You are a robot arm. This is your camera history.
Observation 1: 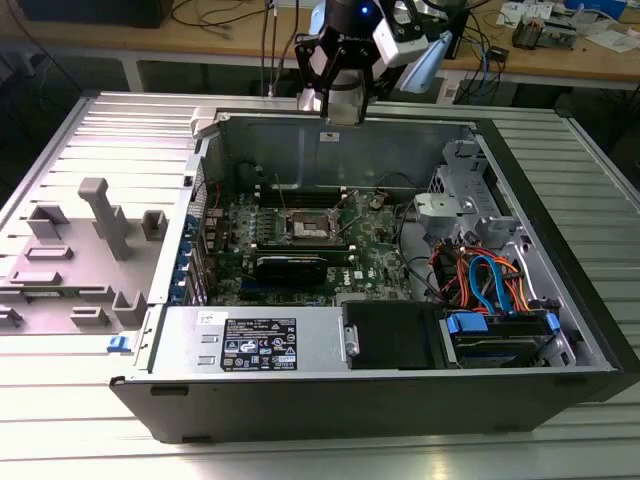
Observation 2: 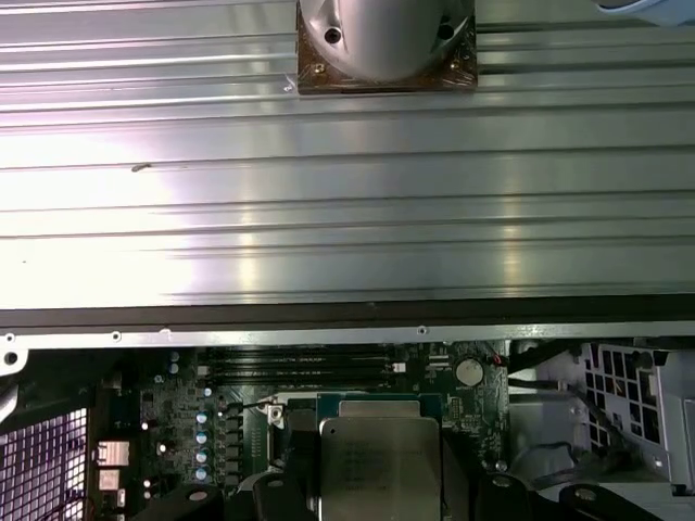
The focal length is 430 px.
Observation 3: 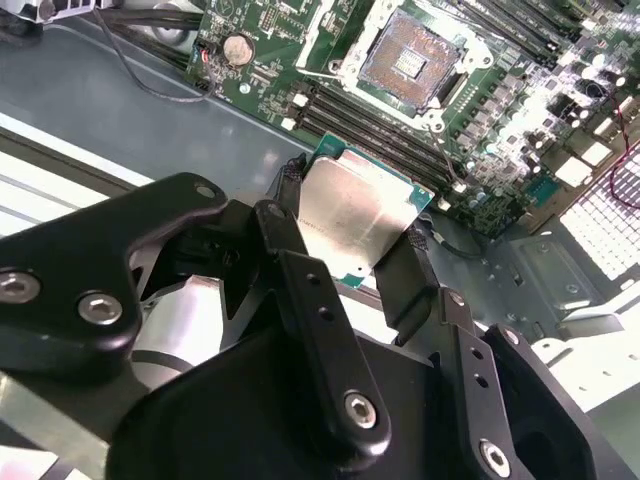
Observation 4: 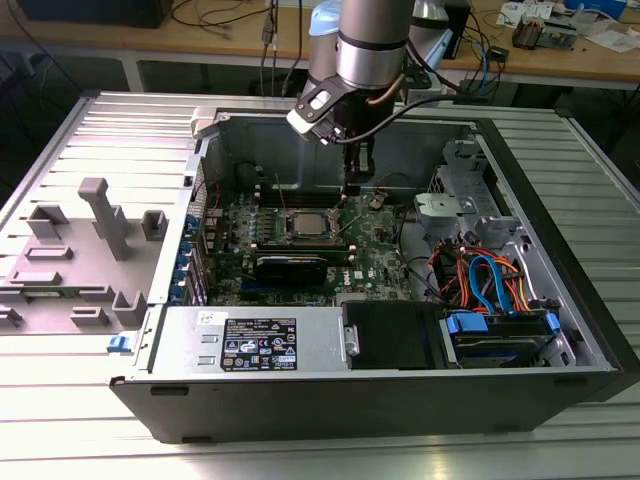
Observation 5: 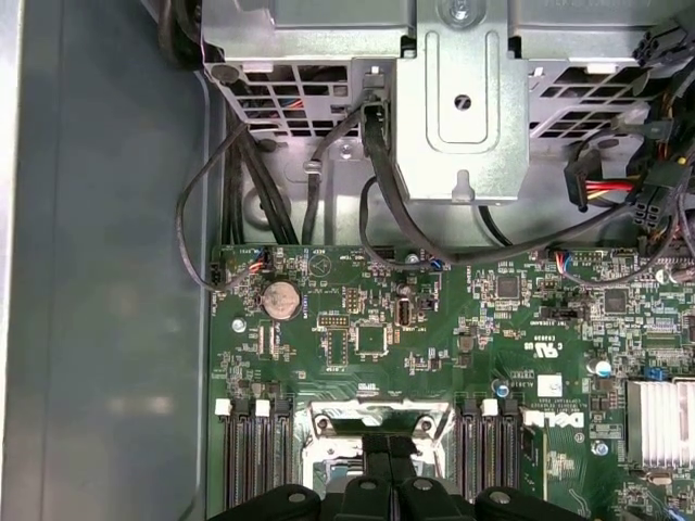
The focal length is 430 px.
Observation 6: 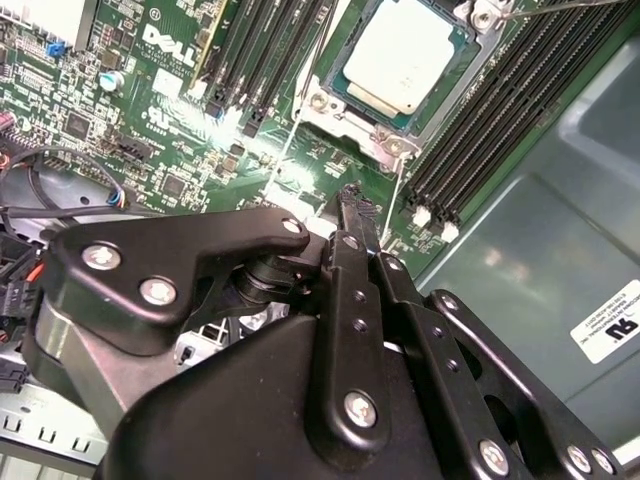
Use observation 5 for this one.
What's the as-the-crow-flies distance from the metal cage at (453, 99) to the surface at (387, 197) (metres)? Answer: about 0.042 m
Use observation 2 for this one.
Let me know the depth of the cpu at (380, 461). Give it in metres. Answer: about 0.150 m
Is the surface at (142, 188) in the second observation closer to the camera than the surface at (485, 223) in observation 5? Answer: no
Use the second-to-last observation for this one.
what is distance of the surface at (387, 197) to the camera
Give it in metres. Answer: about 0.167 m
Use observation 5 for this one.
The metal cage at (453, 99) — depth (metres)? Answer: about 0.155 m
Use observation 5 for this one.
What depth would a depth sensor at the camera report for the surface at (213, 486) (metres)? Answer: about 0.230 m
